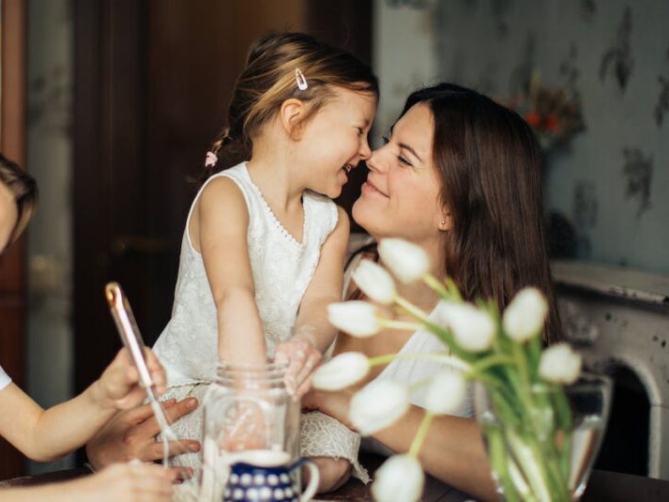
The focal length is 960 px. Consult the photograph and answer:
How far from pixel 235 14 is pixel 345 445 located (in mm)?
2313

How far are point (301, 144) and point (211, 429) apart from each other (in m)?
0.77

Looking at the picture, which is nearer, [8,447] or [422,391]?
[422,391]

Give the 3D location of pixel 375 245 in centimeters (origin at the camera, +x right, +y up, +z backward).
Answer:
(9, 1, -207)

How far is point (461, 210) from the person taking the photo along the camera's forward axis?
5.73 feet

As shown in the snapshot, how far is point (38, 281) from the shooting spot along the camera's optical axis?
3494mm

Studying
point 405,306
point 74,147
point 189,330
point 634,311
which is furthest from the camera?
point 74,147

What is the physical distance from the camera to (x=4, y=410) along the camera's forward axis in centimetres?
135

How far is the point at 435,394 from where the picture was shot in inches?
32.0

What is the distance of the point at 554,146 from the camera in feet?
9.44

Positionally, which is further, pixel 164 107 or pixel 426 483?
pixel 164 107

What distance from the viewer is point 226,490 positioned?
1.01 meters

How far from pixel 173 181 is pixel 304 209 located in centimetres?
169

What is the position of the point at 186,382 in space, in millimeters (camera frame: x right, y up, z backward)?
(-261, -232, -1676)

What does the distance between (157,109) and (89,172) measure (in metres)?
0.33

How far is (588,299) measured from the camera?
2.26 meters

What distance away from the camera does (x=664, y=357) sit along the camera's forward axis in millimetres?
1951

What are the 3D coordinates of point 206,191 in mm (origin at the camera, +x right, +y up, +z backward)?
(-217, 101, -1620)

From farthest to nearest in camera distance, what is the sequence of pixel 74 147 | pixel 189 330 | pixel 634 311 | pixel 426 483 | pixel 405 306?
pixel 74 147 → pixel 634 311 → pixel 189 330 → pixel 426 483 → pixel 405 306

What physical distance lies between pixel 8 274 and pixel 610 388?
89.1 inches

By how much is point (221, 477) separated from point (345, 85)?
905 millimetres

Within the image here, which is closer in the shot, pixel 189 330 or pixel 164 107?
pixel 189 330

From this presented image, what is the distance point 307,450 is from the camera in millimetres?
1410
